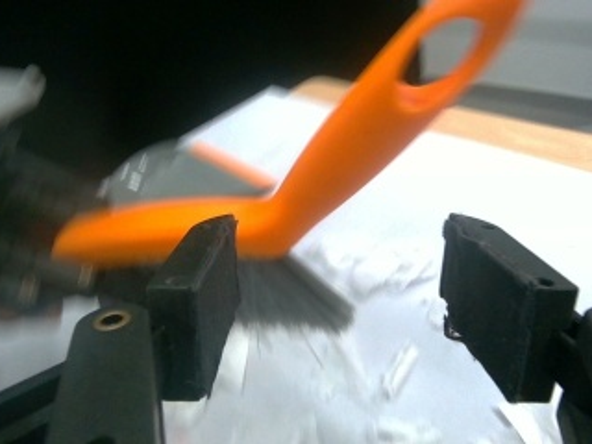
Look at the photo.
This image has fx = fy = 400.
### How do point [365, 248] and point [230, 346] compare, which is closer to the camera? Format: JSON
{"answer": "point [230, 346]"}

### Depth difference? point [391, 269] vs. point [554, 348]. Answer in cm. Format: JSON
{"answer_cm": 25.1}

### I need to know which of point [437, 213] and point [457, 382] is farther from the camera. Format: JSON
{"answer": "point [437, 213]"}

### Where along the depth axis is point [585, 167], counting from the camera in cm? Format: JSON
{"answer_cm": 39.2}

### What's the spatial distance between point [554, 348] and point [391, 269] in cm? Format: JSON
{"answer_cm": 25.3}

